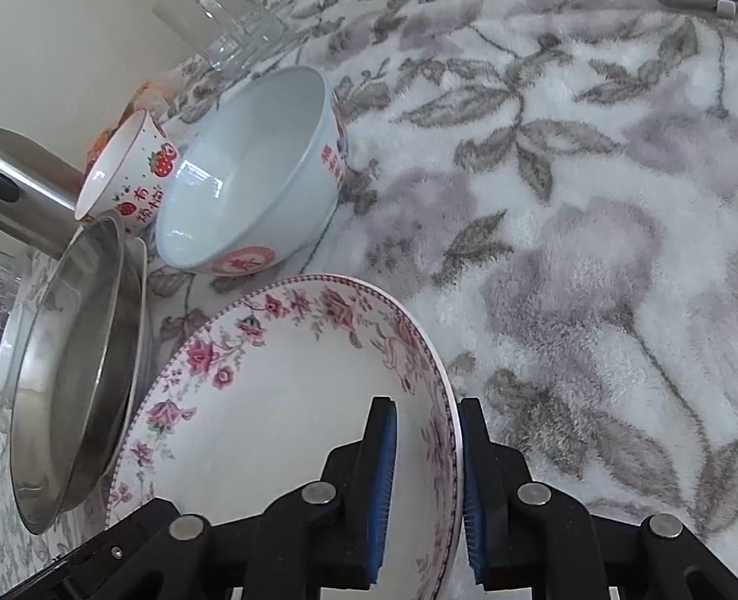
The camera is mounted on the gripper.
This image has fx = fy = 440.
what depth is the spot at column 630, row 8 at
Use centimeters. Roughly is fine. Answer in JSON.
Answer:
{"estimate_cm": 16}
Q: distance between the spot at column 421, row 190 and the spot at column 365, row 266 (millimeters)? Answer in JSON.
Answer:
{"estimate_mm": 42}
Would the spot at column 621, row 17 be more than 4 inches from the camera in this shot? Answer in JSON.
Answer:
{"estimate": true}
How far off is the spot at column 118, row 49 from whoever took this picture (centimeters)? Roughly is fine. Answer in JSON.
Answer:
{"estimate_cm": 50}
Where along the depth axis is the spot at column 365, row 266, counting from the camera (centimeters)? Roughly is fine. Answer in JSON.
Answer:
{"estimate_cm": 19}
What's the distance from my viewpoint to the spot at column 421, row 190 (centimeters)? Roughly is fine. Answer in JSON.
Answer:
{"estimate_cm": 19}
